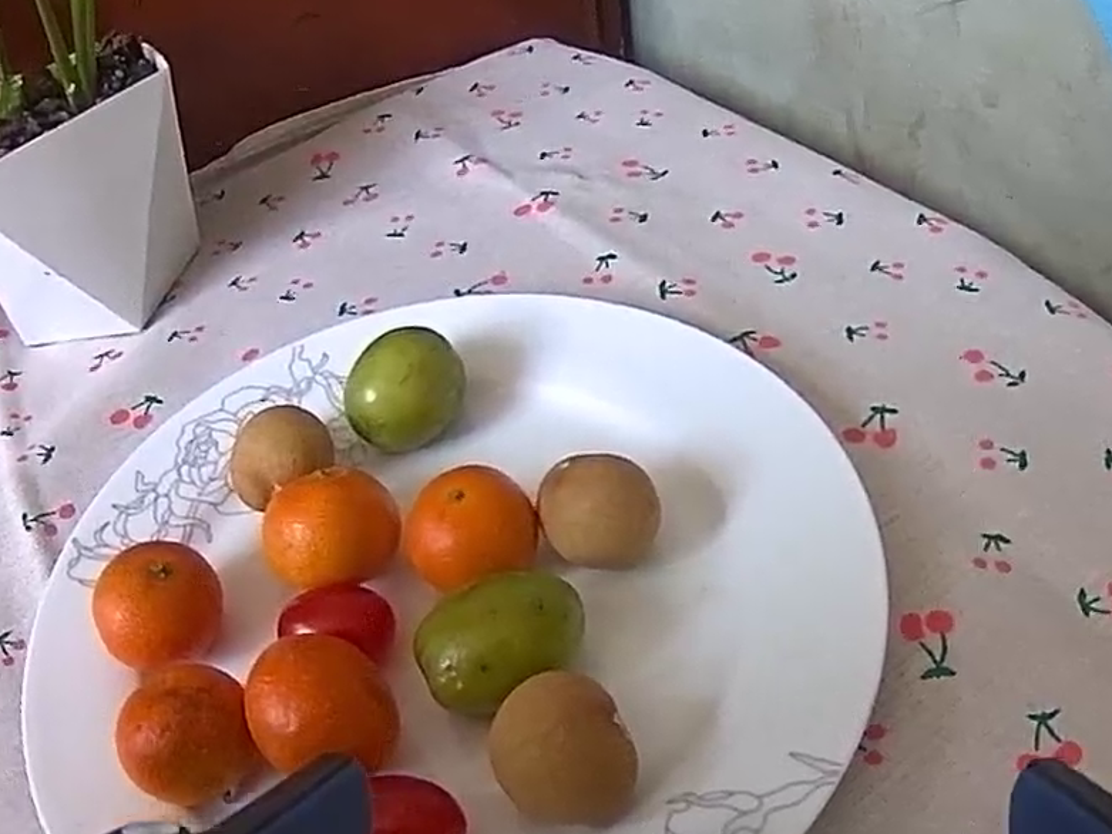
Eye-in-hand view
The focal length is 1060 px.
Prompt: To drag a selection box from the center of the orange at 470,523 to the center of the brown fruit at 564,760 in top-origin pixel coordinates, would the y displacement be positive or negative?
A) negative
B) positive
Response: B

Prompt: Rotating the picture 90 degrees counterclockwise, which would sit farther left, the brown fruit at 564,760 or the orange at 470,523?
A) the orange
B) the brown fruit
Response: A

